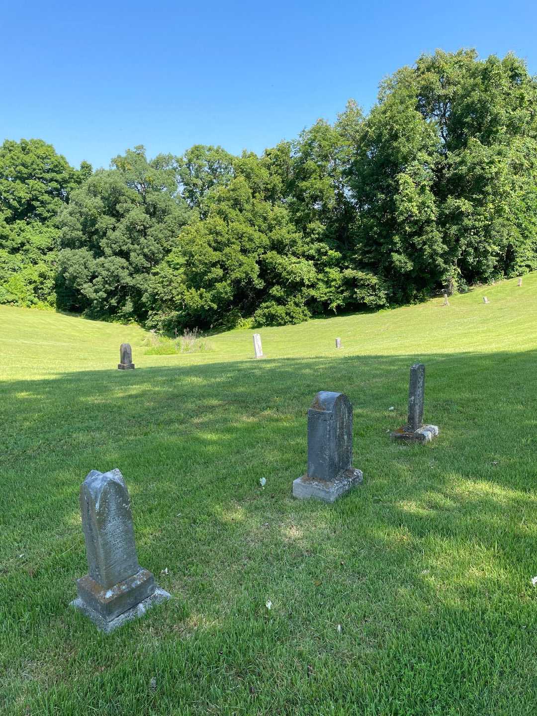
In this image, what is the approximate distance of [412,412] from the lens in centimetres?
509

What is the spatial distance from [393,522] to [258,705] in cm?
176

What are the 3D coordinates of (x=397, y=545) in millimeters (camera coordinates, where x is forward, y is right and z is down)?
(2953, 929, 1353)

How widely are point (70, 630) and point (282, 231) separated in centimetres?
3286

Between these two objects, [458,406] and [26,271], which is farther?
[26,271]

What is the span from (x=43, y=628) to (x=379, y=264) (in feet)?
106

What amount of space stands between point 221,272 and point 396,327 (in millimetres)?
14716

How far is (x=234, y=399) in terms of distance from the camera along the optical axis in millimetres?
7285

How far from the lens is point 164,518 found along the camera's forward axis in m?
3.46

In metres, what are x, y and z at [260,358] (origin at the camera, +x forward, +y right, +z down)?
(15.12, -0.29, 0.01)

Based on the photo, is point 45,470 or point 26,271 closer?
point 45,470

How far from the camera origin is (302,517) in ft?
11.3

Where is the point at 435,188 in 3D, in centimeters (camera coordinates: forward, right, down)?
(3017, 1232, -1250)

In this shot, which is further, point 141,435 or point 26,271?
point 26,271

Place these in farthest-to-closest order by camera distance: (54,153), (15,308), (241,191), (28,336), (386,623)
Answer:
(54,153) → (15,308) → (241,191) → (28,336) → (386,623)

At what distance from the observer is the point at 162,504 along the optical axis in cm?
368

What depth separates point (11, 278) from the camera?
41.7 metres

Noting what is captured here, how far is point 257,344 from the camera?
1680 cm

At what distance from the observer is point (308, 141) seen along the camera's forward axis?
33.7 m

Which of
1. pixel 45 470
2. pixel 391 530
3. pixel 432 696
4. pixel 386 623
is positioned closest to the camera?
pixel 432 696

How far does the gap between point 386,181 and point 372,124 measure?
470cm

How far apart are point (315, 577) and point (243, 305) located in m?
34.7

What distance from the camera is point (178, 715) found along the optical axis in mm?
1818
